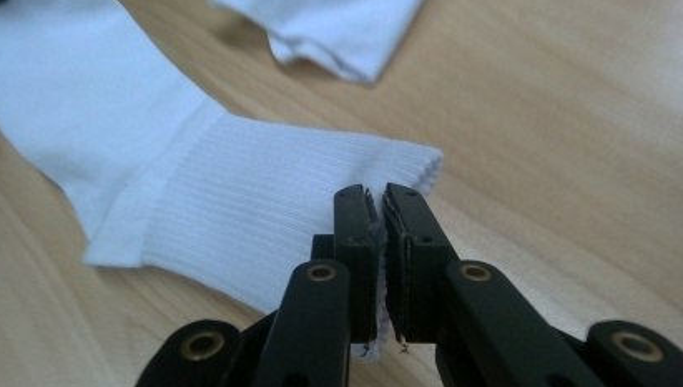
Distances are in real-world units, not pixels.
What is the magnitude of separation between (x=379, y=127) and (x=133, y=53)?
0.152 m

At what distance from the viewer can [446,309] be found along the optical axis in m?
0.073

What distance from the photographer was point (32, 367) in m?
0.145

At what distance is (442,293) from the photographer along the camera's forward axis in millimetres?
73

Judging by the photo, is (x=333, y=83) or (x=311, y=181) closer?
(x=311, y=181)

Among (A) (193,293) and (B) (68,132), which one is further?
(B) (68,132)

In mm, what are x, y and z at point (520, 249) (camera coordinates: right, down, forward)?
(68, 21, 136)

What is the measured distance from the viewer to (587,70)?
0.545 ft

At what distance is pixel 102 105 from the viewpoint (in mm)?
197

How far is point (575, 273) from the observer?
129mm

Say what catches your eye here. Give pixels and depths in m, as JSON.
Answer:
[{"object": "ribbed cuff", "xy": [324, 186], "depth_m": 0.129}]

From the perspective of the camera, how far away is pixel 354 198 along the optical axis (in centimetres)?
10.5

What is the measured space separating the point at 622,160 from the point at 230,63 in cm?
19.5

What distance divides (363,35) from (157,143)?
0.380 ft

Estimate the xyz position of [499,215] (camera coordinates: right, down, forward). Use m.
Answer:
(0.063, 0.009, 0.143)

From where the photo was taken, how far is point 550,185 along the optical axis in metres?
0.145

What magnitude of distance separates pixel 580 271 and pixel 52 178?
9.62 inches

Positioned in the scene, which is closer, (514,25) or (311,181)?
(311,181)
